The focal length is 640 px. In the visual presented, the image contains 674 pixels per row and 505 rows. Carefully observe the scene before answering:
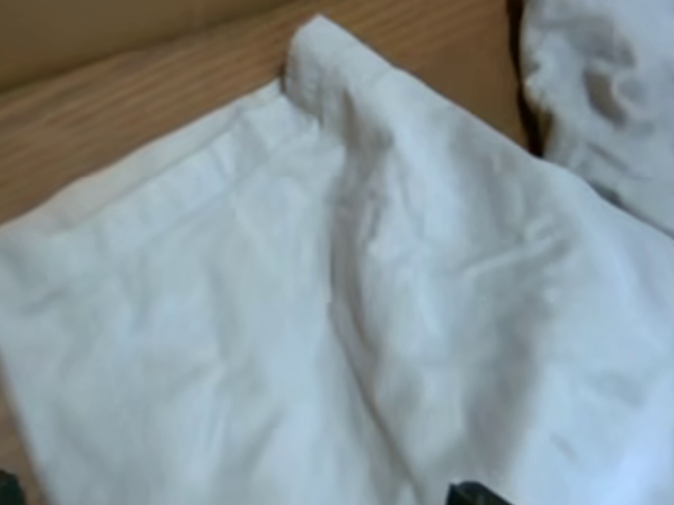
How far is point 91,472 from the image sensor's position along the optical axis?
25.8 cm

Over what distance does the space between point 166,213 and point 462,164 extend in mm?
153

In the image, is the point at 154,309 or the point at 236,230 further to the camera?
the point at 236,230

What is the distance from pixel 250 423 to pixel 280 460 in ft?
0.069

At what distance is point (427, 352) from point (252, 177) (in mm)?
127

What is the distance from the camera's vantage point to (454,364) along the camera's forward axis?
0.313 metres

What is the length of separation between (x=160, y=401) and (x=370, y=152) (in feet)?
0.558

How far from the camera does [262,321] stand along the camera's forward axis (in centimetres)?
30.7

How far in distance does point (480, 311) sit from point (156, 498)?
0.172 m

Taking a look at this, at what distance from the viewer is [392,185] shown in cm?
33.9

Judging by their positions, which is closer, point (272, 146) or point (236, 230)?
point (236, 230)

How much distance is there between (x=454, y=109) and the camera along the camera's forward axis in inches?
13.91

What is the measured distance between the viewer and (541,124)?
40.3cm

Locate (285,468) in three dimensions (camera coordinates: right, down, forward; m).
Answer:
(-0.023, 0.097, 0.281)

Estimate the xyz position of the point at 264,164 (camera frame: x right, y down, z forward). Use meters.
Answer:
(-0.040, -0.047, 0.344)

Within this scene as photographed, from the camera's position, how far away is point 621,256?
332 millimetres

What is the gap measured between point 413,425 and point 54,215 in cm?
20.2

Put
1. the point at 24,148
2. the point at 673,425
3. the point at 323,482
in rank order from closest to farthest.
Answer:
1. the point at 323,482
2. the point at 24,148
3. the point at 673,425

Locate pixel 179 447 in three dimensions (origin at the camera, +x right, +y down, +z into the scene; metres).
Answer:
(-0.069, 0.086, 0.273)

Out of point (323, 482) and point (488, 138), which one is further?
point (488, 138)

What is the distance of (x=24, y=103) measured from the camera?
0.323 m

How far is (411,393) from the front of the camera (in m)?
0.310

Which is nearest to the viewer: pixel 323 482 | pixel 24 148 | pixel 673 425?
pixel 323 482
